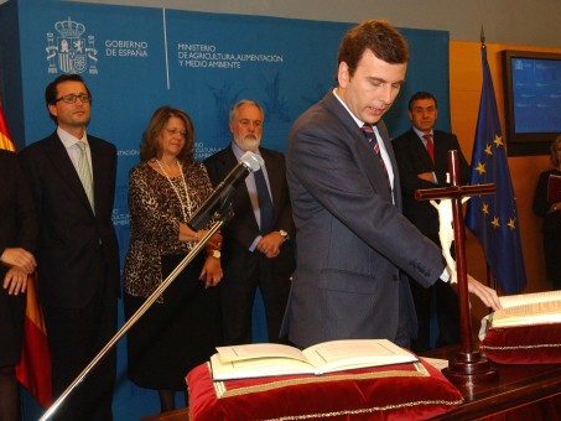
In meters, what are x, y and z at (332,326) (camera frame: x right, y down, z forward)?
(0.14, 0.32, 2.31)

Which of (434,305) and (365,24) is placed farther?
(434,305)

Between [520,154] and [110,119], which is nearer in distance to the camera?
[110,119]

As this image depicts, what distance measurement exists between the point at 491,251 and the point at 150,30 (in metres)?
2.84

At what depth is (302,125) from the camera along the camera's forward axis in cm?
233

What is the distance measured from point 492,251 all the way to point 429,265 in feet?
13.2

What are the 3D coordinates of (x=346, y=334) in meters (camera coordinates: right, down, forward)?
(0.18, 0.34, 2.31)

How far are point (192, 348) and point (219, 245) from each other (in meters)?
0.58

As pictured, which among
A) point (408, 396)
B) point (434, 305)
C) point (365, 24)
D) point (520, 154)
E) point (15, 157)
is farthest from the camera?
point (520, 154)

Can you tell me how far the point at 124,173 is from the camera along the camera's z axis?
4.63 metres

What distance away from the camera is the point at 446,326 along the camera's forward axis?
226 inches

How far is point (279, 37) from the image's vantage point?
5.20 m

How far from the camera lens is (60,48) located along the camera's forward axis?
14.4 feet

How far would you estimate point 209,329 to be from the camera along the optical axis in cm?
455

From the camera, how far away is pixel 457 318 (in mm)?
5808

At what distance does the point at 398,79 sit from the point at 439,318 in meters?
3.75

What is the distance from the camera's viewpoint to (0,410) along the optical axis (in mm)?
4010

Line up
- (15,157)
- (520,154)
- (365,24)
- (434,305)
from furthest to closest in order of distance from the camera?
(520,154) → (434,305) → (15,157) → (365,24)

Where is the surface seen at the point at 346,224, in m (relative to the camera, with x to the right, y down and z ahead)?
(0.17, 0.04, 2.21)

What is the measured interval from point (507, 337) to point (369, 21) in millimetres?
918

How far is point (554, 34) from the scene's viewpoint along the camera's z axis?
829 cm

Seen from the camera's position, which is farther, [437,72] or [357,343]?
[437,72]

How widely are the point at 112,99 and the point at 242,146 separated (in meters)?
0.75
